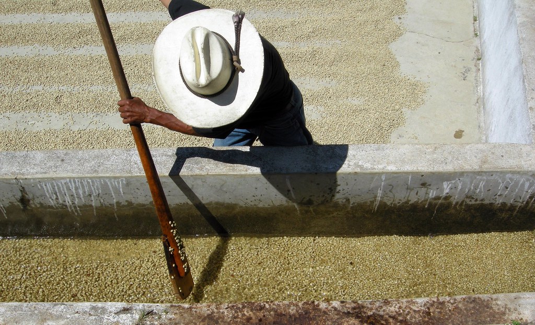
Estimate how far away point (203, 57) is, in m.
1.889
